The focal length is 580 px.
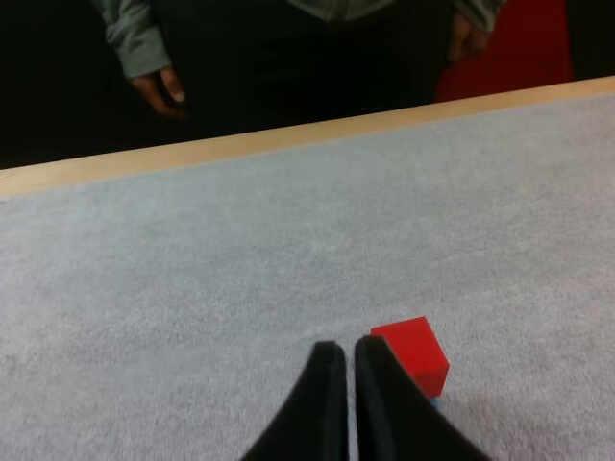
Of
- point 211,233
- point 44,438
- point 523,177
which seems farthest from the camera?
point 523,177

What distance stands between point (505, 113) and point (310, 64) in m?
0.24

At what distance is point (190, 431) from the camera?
387 millimetres

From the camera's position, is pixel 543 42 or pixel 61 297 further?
pixel 543 42

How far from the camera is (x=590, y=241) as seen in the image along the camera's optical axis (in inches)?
20.68

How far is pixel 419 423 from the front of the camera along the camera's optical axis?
0.07 m

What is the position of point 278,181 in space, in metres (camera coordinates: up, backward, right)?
(0.059, -0.582, -0.042)

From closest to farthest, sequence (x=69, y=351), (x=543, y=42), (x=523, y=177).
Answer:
(x=69, y=351)
(x=523, y=177)
(x=543, y=42)

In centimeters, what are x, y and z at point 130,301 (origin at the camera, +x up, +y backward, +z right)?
(-4.8, -47.2, -15.3)

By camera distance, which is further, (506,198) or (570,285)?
(506,198)

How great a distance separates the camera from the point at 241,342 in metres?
0.44

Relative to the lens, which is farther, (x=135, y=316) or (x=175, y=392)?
(x=135, y=316)

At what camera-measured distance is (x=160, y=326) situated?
0.45 m

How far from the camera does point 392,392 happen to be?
80mm

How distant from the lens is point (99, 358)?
0.43 m

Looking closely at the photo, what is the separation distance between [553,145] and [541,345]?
277 millimetres

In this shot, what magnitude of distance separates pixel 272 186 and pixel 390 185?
11.7cm

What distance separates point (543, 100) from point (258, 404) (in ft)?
1.70

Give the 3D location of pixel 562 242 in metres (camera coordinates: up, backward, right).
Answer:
(-0.001, -0.523, 0.215)

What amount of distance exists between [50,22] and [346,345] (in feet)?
2.29

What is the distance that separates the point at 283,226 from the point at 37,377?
231mm

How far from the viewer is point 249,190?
0.57 metres

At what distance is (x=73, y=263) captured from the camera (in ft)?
1.66
